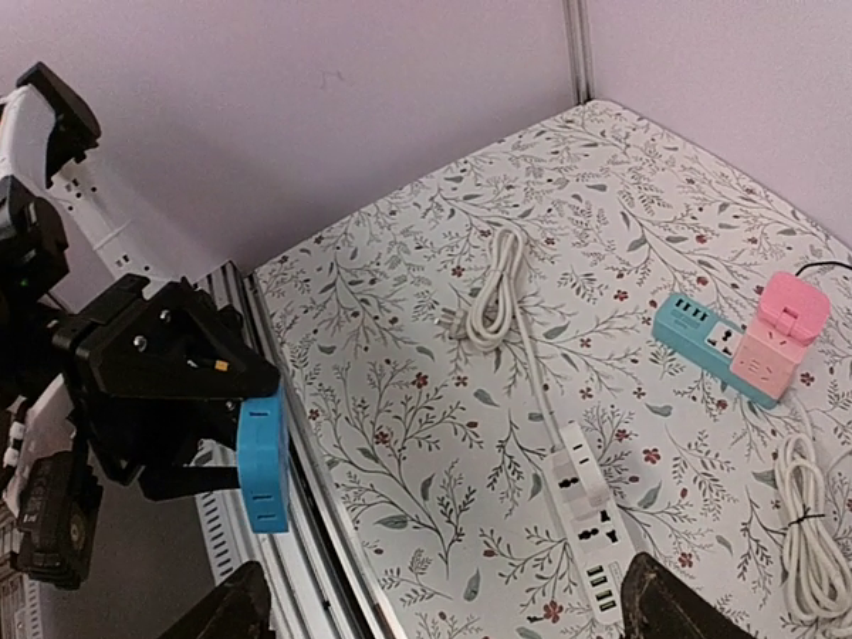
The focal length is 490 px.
> To wedge a folded napkin into the gap between the blue socket block @ (261, 440) and the blue power strip @ (687, 327), which side of the blue power strip @ (687, 327) should it go against, from the camera's view: left or right?
A) left
B) right
A
> Starting at the camera, which would the arm touch after the shorter straight move, the blue socket block @ (261, 440) or the blue power strip @ (687, 327)?
A) the blue socket block
B) the blue power strip
A
> If fog creeps into the image from the top edge, which of the blue power strip @ (687, 327) or the blue socket block @ (261, 440) is swallowed first?
A) the blue power strip
B) the blue socket block
A
> Which is nearer the left edge of the frame, the blue socket block @ (261, 440) or the blue power strip @ (687, 327)?
A) the blue socket block
B) the blue power strip
A
